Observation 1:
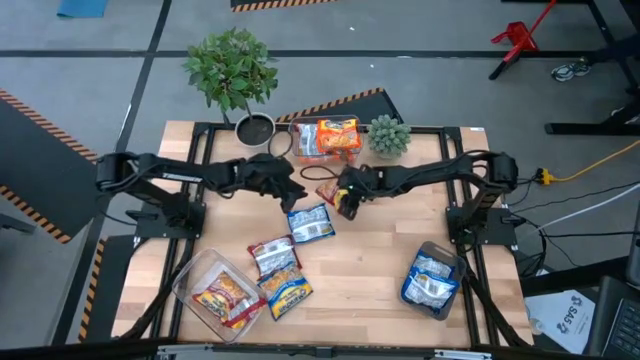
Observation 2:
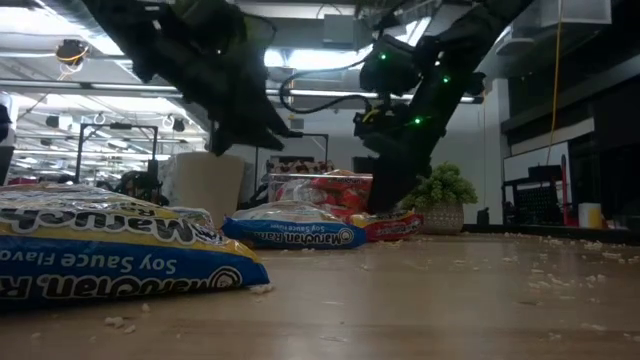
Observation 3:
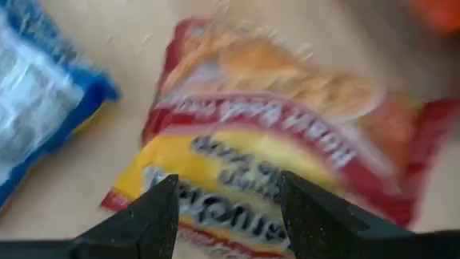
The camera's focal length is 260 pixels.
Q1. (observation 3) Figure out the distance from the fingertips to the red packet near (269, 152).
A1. 23 mm.

